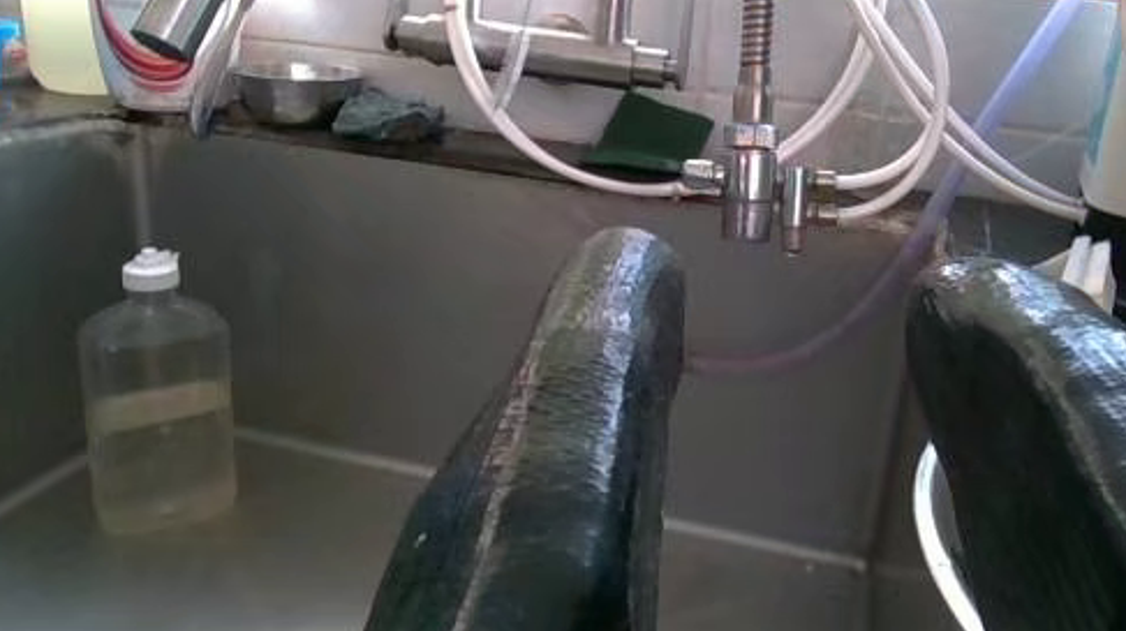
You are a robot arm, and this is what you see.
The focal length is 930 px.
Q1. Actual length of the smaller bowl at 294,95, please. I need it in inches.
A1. Somewhere around 2.8 inches.

